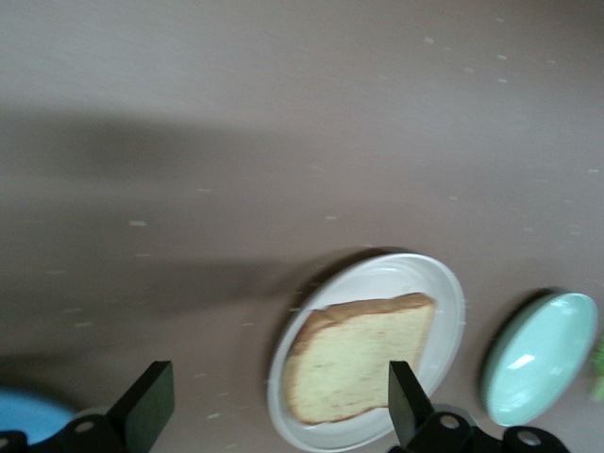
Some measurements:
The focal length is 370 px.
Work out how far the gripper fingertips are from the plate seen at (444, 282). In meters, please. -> 0.223 m
